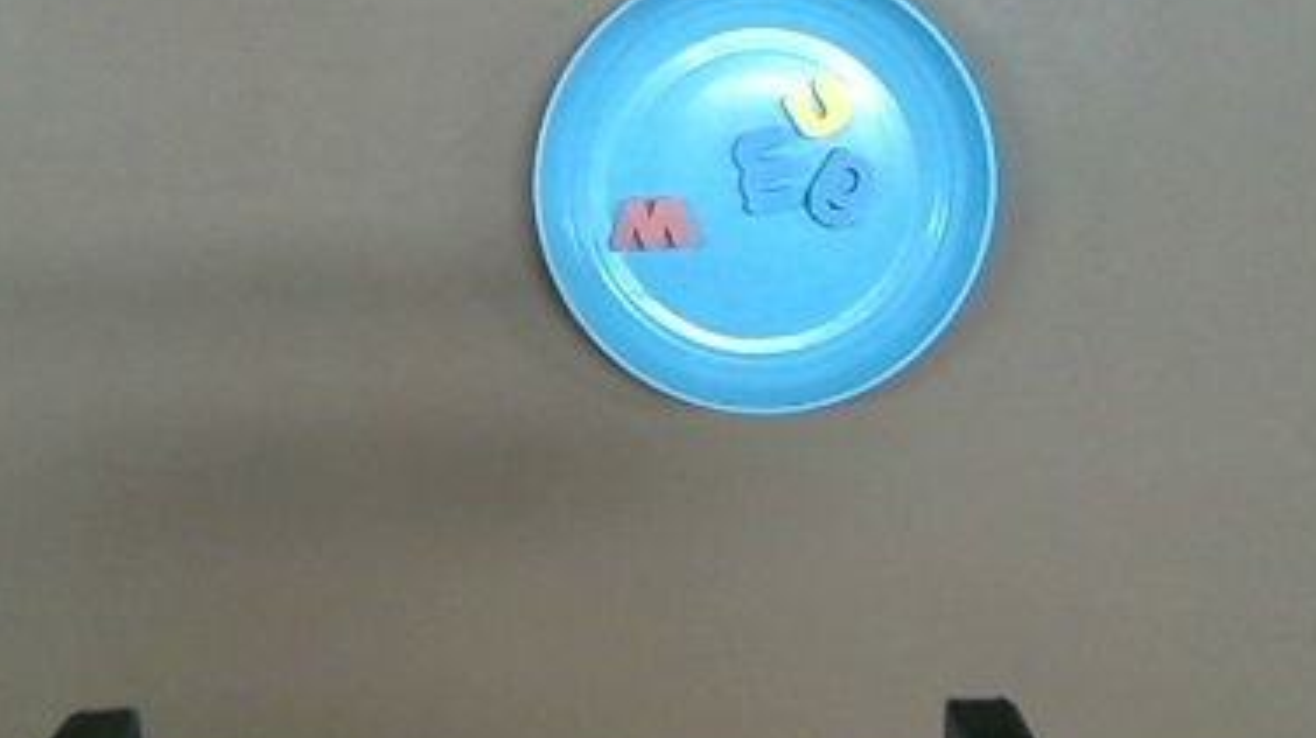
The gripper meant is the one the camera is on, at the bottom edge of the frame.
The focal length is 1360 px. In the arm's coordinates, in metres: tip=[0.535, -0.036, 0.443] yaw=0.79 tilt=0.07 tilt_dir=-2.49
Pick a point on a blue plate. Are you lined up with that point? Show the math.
Blue plate: pixel (666, 85)
Spot straight below the gripper: (668, 257)
Error right in the picture ≈ 0.000 m
Error up in the picture ≈ 0.076 m
Picture right, in the arm's axes = (cos(yaw), sin(yaw)) = (cos(0.79), sin(0.79)) = (0.704, 0.710)
Picture up, in the arm's axes = (-sin(yaw), cos(yaw)) = (-0.710, 0.704)
Move = error right × picture right + error up × picture up = 0.000 × (0.704, 0.710) + 0.076 × (-0.710, 0.704) = (-0.054, 0.054) m
New position = tip + move = (0.535, -0.036) + (-0.054, 0.054) = (0.481, 0.018) m
Distance to move = √((-0.054)² + 0.054²) = 0.076 m
Lined up (within 0.02 m)? 0.076 ≥ 0.02, so no
